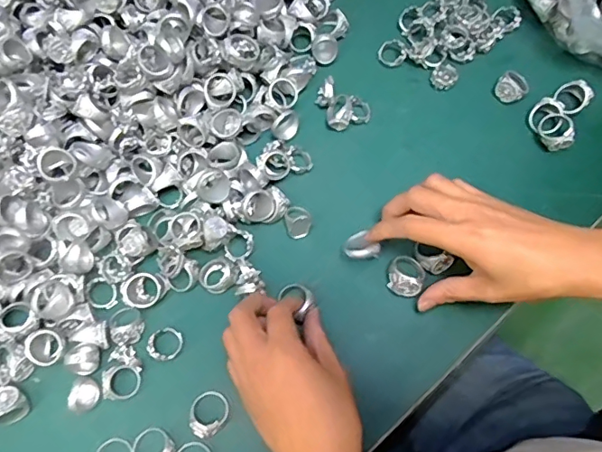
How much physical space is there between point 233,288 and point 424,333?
0.479 ft

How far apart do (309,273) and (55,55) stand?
0.848 feet

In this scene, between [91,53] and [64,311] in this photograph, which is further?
[91,53]

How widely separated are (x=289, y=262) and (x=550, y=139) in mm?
234

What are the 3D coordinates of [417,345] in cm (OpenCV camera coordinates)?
(8.5, 8.8, 37.3)

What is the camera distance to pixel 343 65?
45.7 cm

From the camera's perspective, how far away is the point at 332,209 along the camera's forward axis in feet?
1.35

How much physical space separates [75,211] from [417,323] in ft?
0.87

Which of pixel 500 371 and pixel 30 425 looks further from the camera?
pixel 500 371

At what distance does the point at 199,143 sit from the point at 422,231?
0.626ft

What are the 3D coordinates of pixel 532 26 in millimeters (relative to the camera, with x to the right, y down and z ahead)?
(210, -181, 463)

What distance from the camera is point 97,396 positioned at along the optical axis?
1.177 ft

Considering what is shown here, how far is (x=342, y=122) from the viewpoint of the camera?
42.2cm

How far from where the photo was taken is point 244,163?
0.41 metres

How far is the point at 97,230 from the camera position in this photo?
1.257ft

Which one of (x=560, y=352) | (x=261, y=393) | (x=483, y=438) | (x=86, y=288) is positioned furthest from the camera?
(x=560, y=352)

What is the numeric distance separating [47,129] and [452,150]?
0.32 meters

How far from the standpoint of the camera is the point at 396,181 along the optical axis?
0.42 metres

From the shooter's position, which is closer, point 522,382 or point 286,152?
point 286,152

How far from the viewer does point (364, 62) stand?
461 mm

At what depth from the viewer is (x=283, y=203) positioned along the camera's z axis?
1.308 feet

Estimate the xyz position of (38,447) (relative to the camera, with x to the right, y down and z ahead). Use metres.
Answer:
(-0.184, 0.155, 0.355)

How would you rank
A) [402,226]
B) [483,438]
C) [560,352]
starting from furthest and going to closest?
[560,352] → [483,438] → [402,226]
